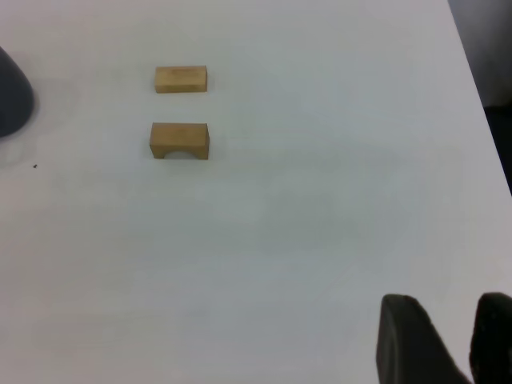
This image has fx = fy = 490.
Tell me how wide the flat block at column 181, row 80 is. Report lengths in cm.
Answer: approx. 3.2 cm
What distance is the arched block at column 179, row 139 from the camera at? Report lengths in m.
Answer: approx. 0.529 m
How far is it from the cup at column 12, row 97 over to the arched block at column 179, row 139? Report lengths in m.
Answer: approx. 0.192 m
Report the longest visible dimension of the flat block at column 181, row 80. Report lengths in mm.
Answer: approx. 63 mm
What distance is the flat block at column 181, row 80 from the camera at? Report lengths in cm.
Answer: approx. 58.9 cm
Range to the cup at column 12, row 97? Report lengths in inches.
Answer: approx. 21.3 in
